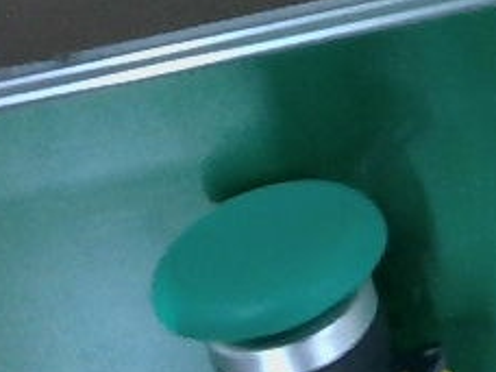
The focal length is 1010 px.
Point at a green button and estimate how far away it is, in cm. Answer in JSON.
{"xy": [290, 249], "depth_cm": 16.6}
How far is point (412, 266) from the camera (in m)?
0.181
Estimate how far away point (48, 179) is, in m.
0.177
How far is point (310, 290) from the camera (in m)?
0.160
